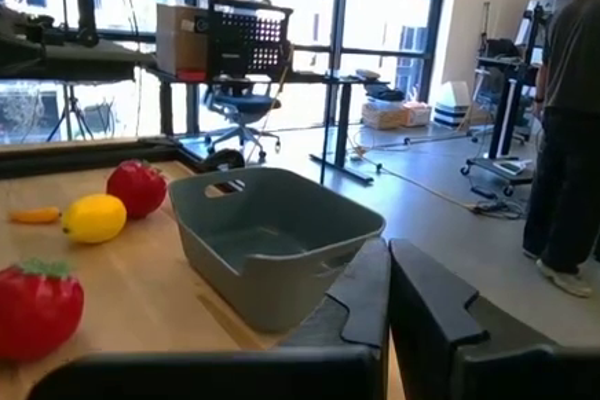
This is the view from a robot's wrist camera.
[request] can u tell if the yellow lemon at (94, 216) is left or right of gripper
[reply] left
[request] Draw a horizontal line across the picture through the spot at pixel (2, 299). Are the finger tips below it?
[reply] no
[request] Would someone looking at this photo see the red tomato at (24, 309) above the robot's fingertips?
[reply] no
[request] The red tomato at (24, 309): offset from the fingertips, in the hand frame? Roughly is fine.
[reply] left: 225 millimeters, down: 125 millimeters and forward: 145 millimeters
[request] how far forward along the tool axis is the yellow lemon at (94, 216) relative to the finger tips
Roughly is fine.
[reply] 320 millimeters
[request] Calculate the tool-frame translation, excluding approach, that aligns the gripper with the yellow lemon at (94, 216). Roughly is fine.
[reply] left: 277 millimeters and down: 141 millimeters
